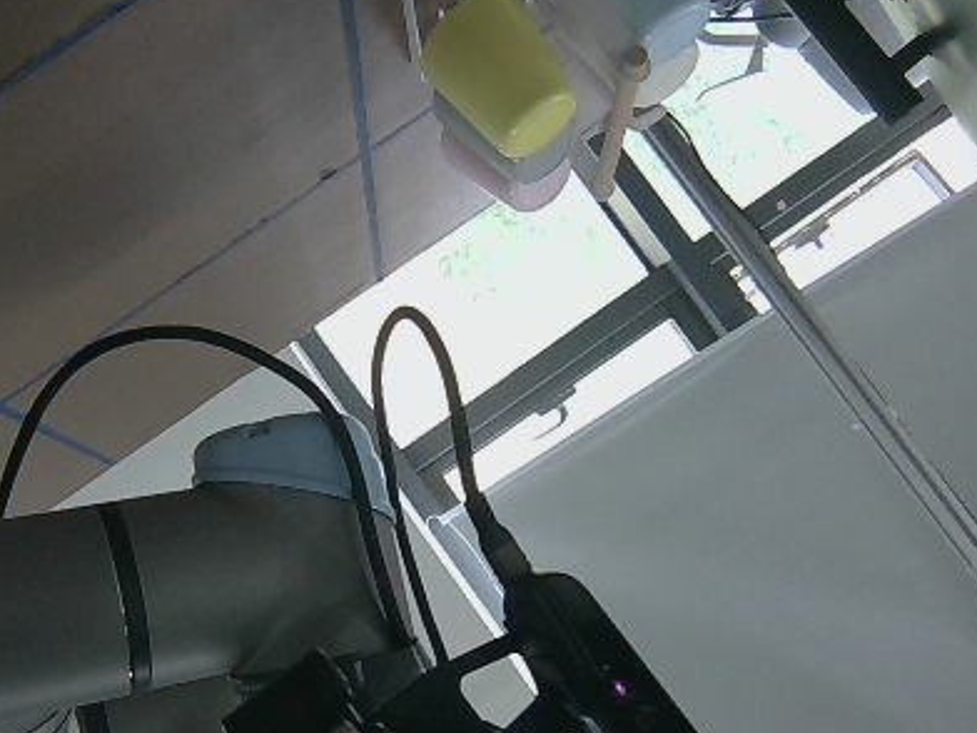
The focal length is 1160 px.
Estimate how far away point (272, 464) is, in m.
0.480
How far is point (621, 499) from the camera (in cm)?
261.8
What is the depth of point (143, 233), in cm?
89.4
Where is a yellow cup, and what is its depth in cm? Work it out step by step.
Position in the image: (489, 61)
Opposite edges: (452, 7), (548, 144)
Size in pixels = sqrt((548 - 452)**2 + (144 - 7)**2) = 167 px
True size ~ 10.1 cm
Distance from the camera = focal length * true size / size in pixels = 1160 * 10.1 / 167 = 70.2 cm
